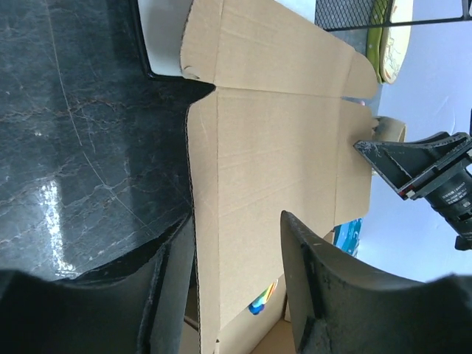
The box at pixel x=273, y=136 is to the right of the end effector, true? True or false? true
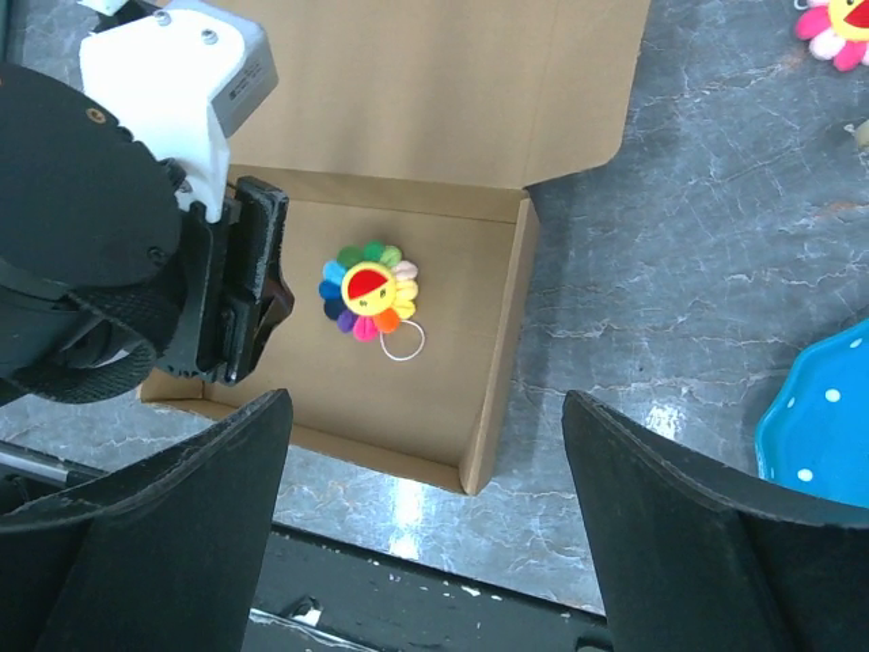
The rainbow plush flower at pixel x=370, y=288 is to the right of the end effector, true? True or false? false
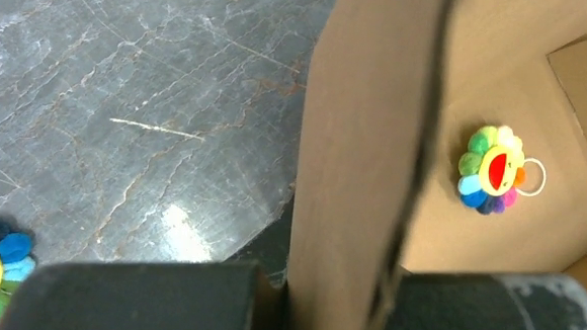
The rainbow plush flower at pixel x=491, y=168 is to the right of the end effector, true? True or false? true
